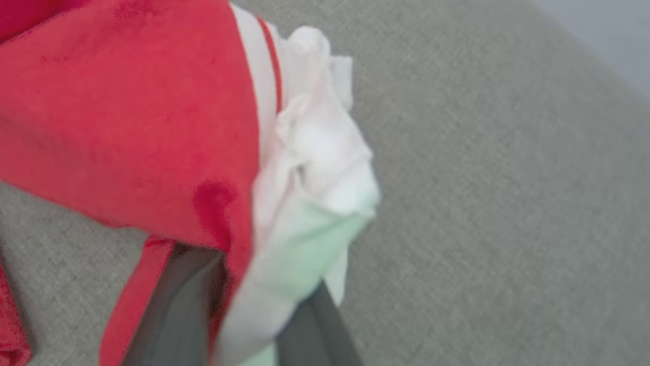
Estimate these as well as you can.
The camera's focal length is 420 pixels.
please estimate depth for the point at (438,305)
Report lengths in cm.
about 18.1 centimeters
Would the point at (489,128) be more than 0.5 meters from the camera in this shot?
no
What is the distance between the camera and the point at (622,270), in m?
about 0.228 meters
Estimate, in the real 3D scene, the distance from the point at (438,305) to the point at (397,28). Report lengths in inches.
about 5.5 inches
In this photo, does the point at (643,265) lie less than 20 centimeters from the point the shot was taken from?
no
